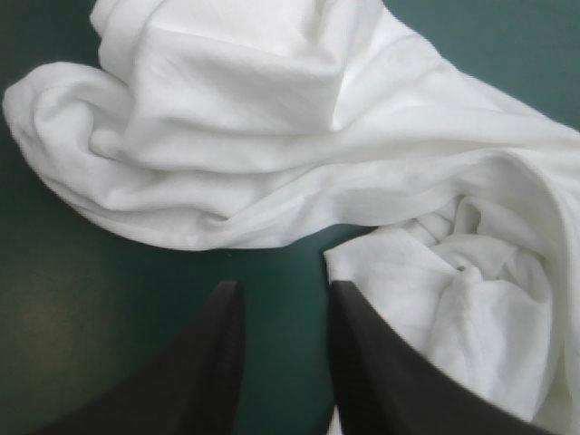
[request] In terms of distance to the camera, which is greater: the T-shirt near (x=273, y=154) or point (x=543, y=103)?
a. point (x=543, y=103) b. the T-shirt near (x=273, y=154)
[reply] a.
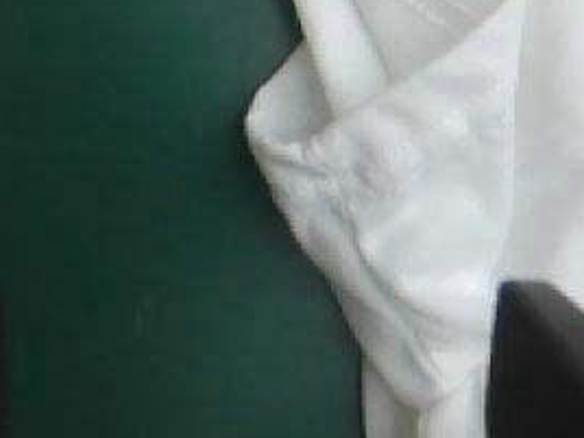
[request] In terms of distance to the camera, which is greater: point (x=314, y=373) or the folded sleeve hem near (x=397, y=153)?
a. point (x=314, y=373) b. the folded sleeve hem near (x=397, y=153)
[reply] a.
